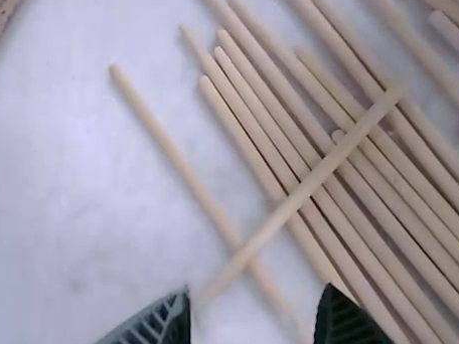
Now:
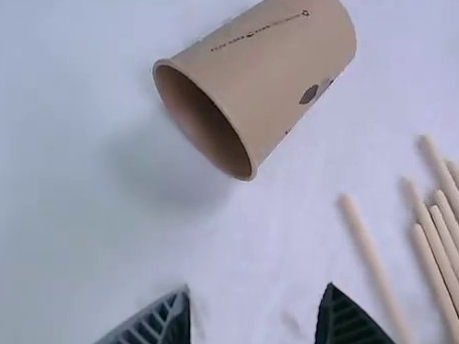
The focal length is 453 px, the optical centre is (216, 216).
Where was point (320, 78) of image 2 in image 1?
out of view
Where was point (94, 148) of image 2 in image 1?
out of view
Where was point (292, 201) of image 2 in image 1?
[57, 91]
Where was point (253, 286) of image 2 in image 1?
[28, 206]
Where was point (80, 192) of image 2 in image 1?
out of view
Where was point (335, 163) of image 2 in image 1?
[99, 32]
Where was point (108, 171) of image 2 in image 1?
out of view
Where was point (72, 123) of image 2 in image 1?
out of view
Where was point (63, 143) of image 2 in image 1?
out of view
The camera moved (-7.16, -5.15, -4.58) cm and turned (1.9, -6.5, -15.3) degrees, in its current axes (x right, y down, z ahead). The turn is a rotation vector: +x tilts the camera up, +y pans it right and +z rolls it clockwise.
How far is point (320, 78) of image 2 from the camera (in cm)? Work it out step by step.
Match in image 1: out of view, so can't triangulate
Estimated depth ≈ 23.0 cm
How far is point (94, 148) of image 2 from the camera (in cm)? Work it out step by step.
Match in image 1: out of view, so can't triangulate
Estimated depth ≈ 27.9 cm
